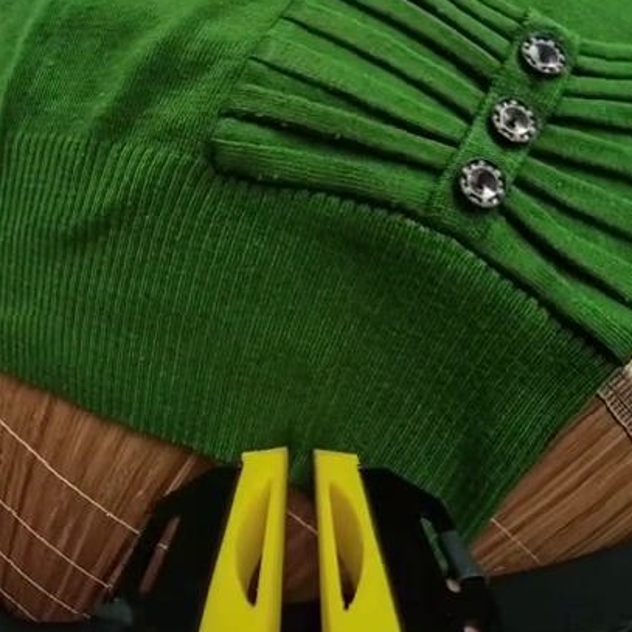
Find the distance between pixel (62,460) and the camera. Answer in centimetres. Format: JSON
Answer: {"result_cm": 19.1}
Find the distance between pixel (606,493) and the camera. Answer in centimetres. Format: JSON
Answer: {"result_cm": 15.0}
Find the distance between pixel (188,171) and the camera. Answer in centimetres. Format: JSON
Answer: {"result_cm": 14.9}
